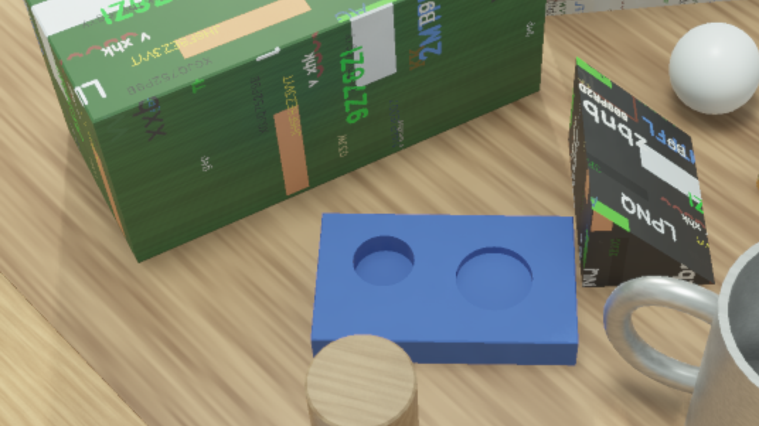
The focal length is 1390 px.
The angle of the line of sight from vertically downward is 37°.
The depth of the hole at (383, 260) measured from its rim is 10 mm.
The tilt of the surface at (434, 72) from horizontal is 90°.
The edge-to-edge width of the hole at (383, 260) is 24 mm.
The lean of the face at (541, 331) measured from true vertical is 90°.
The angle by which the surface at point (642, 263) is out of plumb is 0°.
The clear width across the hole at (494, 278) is 29 mm.
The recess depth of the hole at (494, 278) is 4 mm.
